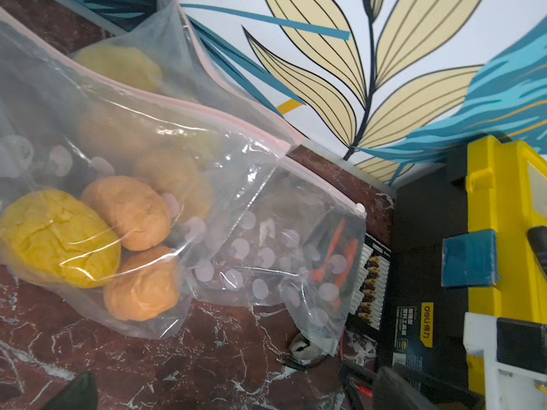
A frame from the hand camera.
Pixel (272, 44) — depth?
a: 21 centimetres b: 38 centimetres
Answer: b: 38 centimetres
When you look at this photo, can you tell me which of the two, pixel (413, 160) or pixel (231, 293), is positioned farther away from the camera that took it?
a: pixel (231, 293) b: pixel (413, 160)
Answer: b: pixel (413, 160)
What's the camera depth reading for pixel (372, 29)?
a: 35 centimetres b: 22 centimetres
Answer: a: 35 centimetres
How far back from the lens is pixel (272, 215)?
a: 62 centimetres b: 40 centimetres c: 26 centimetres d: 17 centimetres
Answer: b: 40 centimetres
